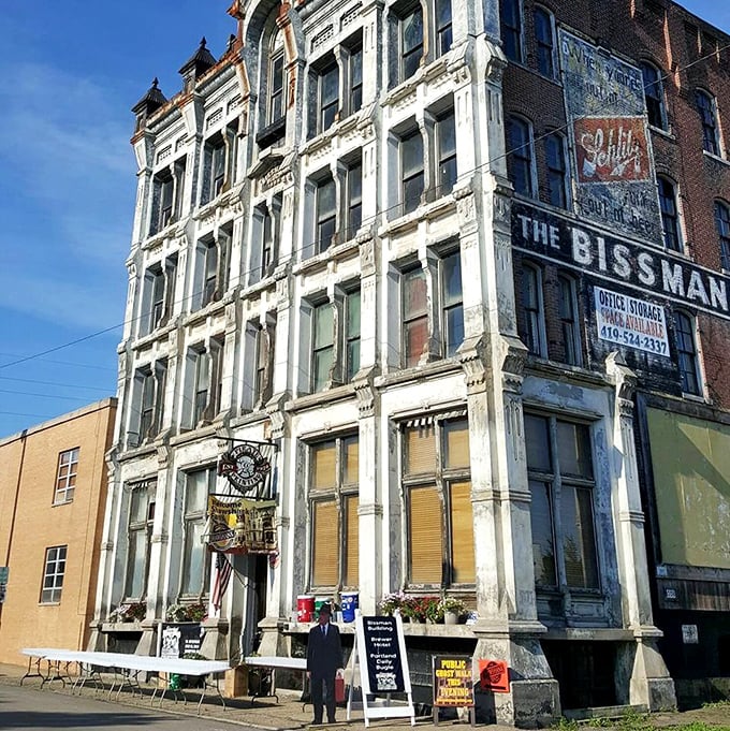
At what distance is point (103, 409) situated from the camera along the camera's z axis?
1218 inches

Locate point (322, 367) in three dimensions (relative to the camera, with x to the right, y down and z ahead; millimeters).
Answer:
(-1122, 57, 22438)

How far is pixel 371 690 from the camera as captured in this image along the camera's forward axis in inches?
550

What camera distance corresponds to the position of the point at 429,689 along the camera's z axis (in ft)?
53.4

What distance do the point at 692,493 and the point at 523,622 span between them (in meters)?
6.95

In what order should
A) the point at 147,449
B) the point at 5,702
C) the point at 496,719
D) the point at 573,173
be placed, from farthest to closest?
the point at 147,449 > the point at 573,173 > the point at 5,702 > the point at 496,719

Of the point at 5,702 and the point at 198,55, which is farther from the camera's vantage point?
the point at 198,55

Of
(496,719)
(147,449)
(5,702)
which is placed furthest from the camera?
(147,449)

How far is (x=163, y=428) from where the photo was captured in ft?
90.6

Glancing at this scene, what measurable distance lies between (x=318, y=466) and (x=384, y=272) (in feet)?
17.0

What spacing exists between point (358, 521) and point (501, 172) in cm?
857

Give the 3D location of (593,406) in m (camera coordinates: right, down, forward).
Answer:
(4.99, 0.89, 18.56)

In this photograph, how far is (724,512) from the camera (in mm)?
20609

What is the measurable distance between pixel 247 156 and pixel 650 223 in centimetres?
1261

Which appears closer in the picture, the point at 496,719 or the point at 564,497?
the point at 496,719

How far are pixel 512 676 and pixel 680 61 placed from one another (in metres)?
19.1

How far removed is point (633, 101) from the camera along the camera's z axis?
75.9 feet

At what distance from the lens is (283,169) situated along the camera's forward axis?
80.9 feet

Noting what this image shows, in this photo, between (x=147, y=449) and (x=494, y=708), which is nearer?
(x=494, y=708)

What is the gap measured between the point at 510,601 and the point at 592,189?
10.7 meters

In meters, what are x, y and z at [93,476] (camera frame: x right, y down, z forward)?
(-9.69, 3.95, 30.33)

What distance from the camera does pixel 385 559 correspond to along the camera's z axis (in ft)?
59.5

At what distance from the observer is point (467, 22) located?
19.7 metres
